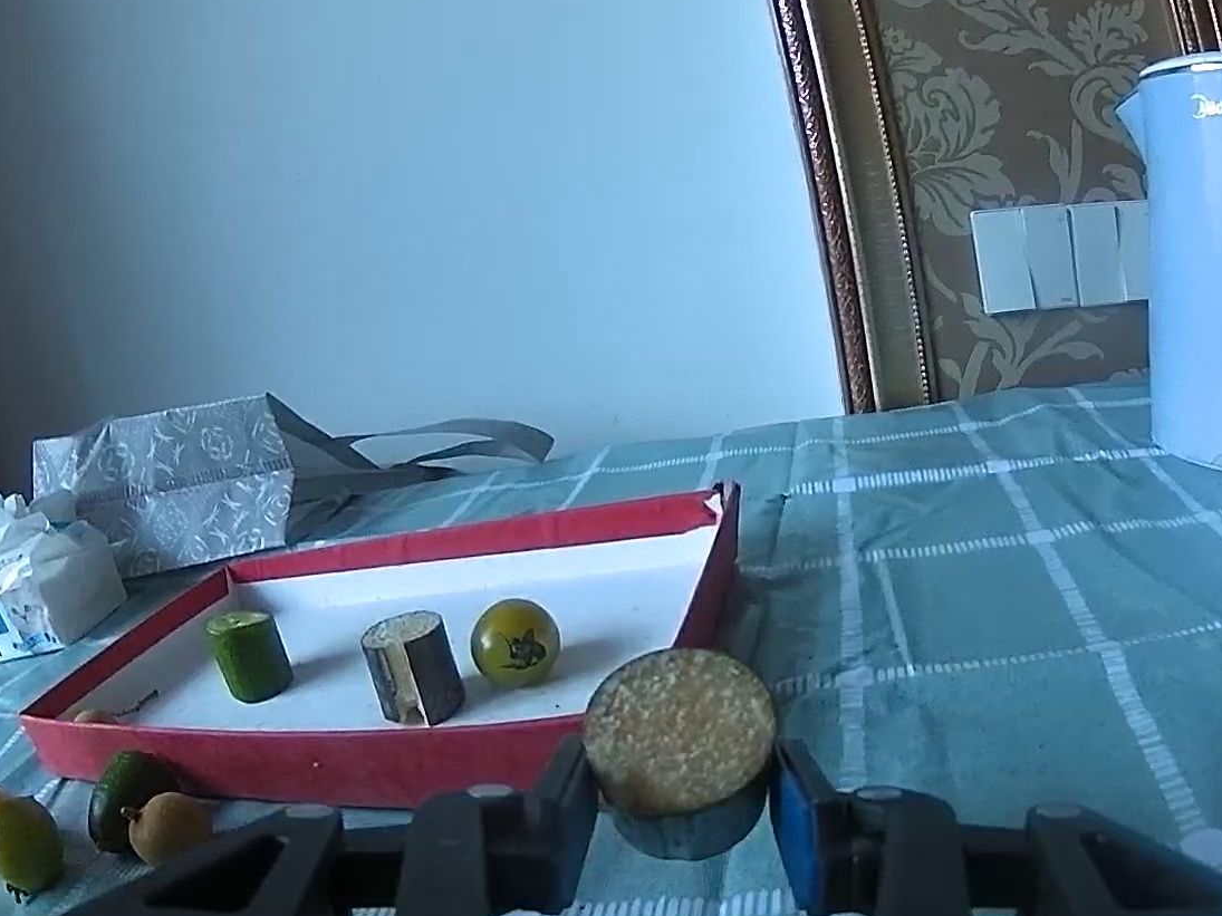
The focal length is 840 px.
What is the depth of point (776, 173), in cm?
71.7
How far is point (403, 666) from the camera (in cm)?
29.8
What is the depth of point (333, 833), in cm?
8.2
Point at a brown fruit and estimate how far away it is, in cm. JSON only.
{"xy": [167, 827], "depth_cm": 23.1}
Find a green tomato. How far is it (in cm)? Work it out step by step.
Location: (516, 640)
Opposite edges: (471, 643), (560, 643)
Apparent size = 560 - 471 = 89 px
True size ≈ 3.5 cm
Depth = focal length × true size / apparent size = 840 × 3.5 / 89 = 33.0 cm
